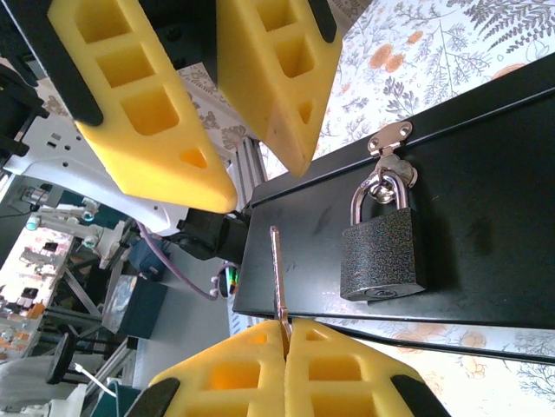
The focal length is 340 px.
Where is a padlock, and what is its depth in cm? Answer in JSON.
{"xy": [382, 265], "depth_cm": 11.6}
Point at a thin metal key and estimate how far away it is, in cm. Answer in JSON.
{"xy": [282, 314], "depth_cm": 8.9}
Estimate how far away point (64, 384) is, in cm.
222.4
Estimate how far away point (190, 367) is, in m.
0.067
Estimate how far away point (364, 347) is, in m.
0.073
